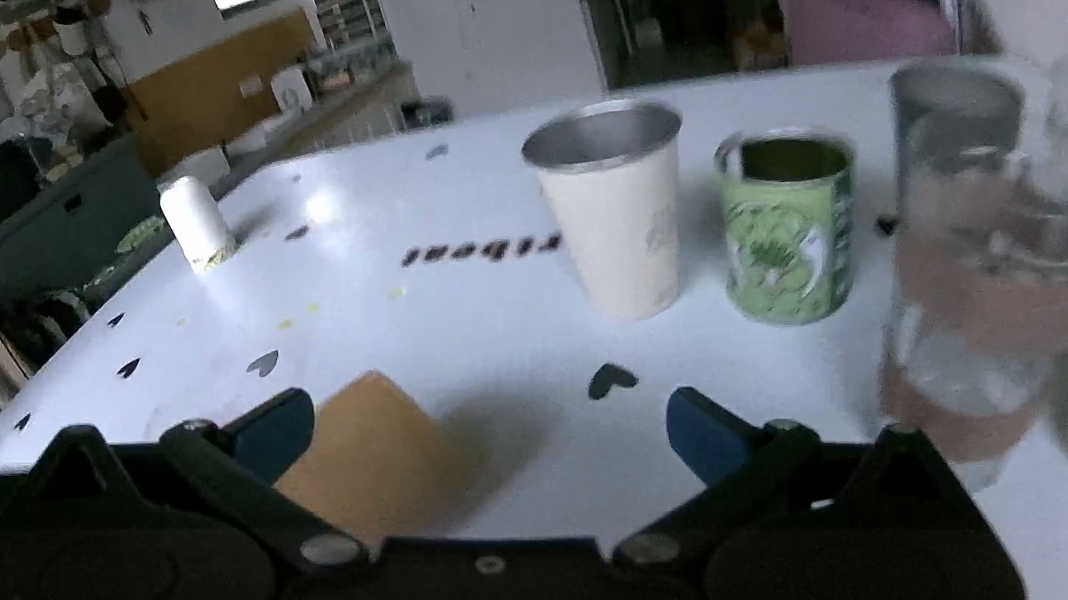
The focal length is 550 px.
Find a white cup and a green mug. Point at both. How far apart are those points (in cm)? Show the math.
White cup: at (611, 217), depth ≈ 25.0 cm
Green mug: at (788, 228), depth ≈ 22.1 cm
Gap in the image plane ≈ 7.7 cm
Depth gap = 25.0 − 22.1 = 2.9 cm
Distance = √(gap in the image plane² + depth gap²) = √(7.7² + 2.9²) = 8.2 cm
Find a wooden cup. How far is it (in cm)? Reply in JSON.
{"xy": [373, 445], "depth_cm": 18.9}
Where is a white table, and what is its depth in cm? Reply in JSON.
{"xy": [409, 334], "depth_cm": 34.5}
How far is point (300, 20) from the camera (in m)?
2.952
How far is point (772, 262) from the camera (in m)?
0.235
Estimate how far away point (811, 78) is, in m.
0.516
